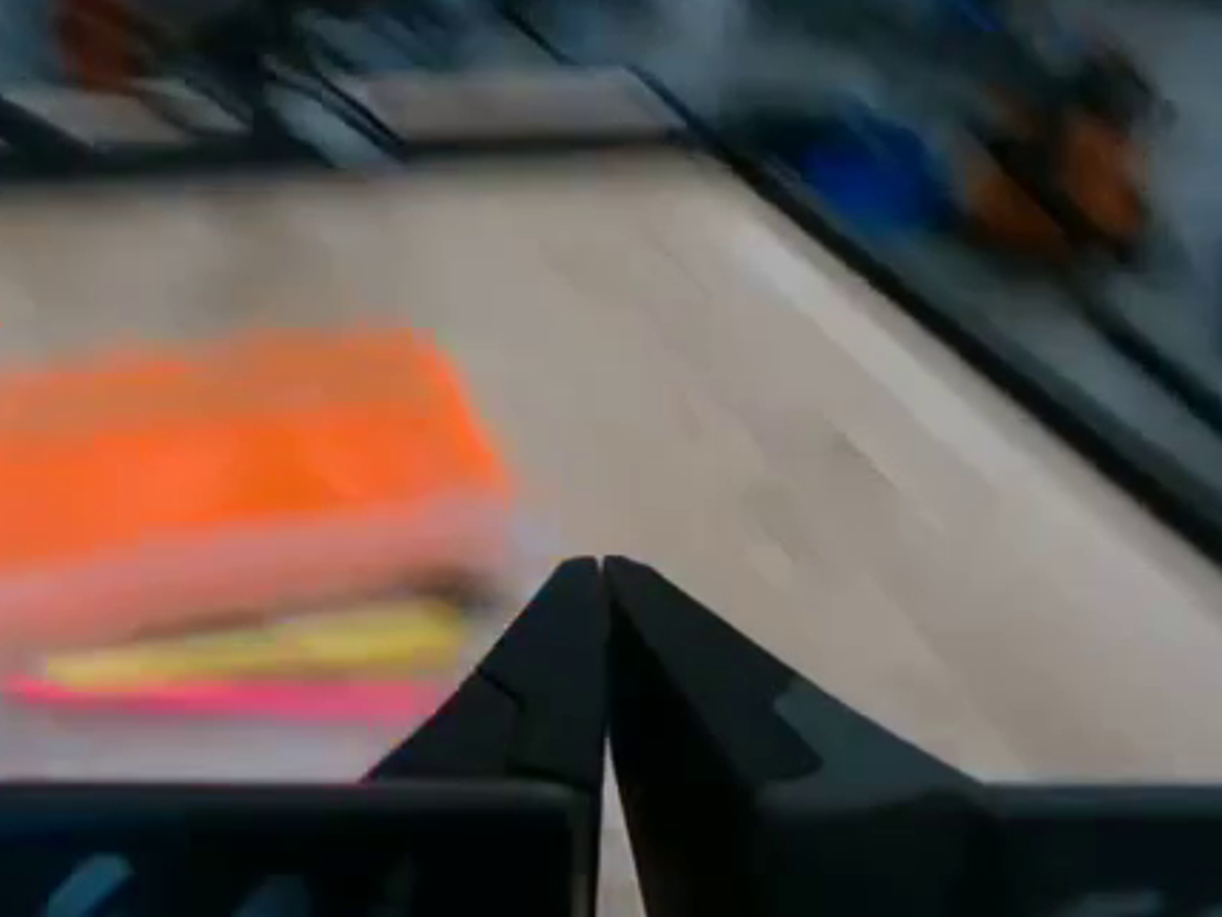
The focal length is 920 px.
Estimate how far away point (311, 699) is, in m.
0.308
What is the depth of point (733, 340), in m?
0.525
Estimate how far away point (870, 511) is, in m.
0.412
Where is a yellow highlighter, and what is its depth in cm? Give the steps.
Position in the image: (405, 633)
Edge pixels: (56, 680), (463, 629)
Size in the image = √((463 - 56)² + (680 - 629)²) = 410 px
Real size ≈ 13.9 cm
Distance from the camera = focal length · real size / size in the image = 920 · 13.9 / 410 = 31.2 cm
